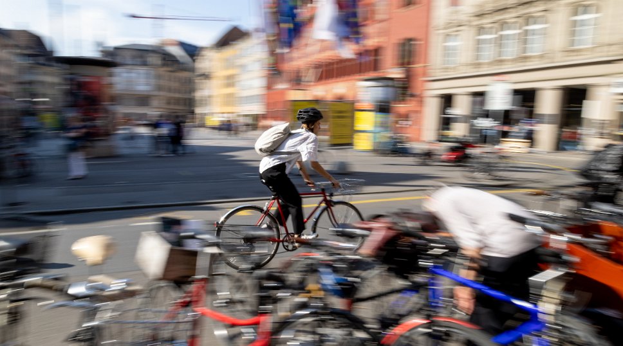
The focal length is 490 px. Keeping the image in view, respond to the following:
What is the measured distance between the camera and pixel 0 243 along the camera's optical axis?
2.80m

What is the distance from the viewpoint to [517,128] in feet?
89.8

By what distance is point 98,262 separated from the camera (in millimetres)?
2793

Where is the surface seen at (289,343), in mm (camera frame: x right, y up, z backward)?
(-120, -944, -2691)

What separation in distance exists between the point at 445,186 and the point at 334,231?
90 cm

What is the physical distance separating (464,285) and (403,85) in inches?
1280

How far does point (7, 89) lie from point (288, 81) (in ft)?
101

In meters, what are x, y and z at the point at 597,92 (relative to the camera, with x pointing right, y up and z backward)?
(13.27, 3.72, -22.52)

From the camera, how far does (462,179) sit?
44.8 feet

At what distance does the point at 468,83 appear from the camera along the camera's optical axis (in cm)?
3008

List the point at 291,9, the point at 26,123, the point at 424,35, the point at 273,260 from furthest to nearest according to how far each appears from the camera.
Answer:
the point at 424,35 → the point at 26,123 → the point at 291,9 → the point at 273,260

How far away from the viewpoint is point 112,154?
20.3 meters

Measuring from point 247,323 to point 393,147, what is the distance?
737 inches

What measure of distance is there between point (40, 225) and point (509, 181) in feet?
40.4

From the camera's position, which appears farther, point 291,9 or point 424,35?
point 424,35

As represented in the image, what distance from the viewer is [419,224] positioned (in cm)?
347

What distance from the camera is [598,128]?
22984 mm

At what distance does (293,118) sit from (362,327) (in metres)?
23.3

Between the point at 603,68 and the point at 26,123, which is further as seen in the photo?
the point at 26,123

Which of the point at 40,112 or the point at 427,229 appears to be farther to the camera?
the point at 40,112

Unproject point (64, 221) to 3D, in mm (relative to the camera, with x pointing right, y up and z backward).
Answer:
(-4173, -819, -8188)

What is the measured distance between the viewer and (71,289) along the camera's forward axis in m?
2.71

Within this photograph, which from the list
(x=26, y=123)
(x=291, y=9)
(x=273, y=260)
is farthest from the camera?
(x=26, y=123)
